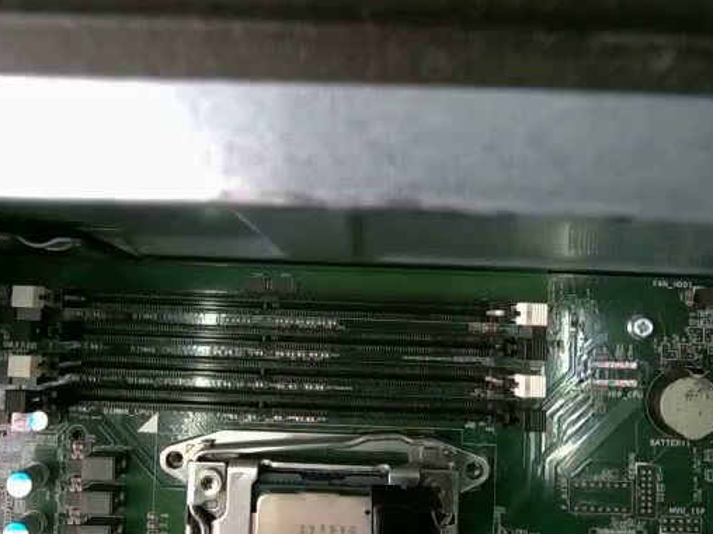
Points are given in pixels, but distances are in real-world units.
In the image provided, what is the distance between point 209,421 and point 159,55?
161 mm

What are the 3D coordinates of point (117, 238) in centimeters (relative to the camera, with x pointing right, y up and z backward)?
(-7.3, 0.9, -17.0)

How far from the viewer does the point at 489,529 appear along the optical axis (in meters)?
0.172

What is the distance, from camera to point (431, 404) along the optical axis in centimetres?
17.3

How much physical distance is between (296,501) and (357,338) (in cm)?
5.2

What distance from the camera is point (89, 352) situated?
173mm

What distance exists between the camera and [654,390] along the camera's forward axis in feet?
0.565

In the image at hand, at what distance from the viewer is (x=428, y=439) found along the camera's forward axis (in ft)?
0.559

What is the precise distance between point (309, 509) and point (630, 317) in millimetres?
117

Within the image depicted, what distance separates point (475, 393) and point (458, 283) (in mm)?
34

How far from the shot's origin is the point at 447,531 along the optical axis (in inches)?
6.55

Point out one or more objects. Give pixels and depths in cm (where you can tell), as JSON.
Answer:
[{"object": "case wall", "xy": [362, 139], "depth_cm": 2.9}, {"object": "thin wire lever", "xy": [336, 442]}, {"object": "cover", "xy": [215, 468], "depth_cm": 16.9}]

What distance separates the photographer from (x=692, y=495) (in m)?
0.172

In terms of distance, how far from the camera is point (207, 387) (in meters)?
0.174

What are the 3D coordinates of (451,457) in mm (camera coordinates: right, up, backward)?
(29, -59, -170)
